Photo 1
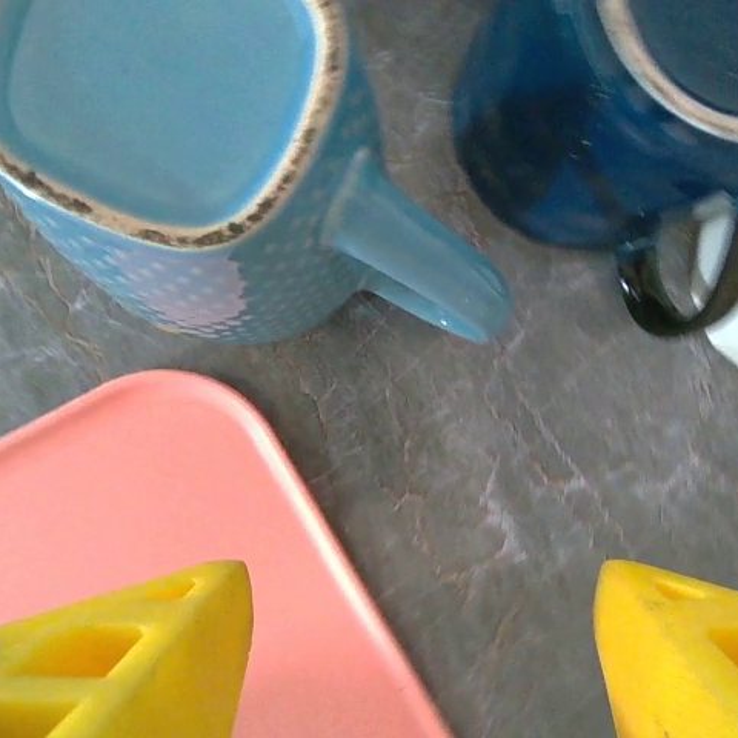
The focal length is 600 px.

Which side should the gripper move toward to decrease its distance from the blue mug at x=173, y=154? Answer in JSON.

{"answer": "left"}

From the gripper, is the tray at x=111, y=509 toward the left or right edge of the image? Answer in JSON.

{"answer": "left"}

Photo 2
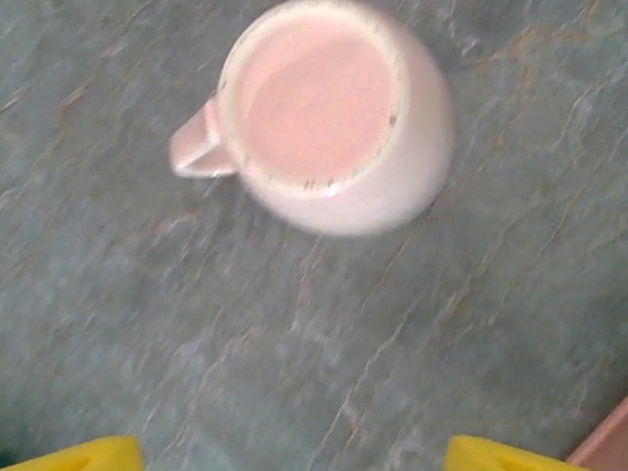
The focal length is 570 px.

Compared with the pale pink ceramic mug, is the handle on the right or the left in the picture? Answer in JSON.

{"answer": "left"}

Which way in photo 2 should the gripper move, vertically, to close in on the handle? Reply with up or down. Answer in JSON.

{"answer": "up"}

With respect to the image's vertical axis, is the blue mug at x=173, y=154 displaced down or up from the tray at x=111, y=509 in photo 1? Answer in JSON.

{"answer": "up"}

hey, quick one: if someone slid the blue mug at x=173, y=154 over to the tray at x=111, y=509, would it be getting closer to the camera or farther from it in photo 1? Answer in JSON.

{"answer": "farther"}

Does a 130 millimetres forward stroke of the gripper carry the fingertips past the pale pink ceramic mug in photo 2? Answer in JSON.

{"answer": true}

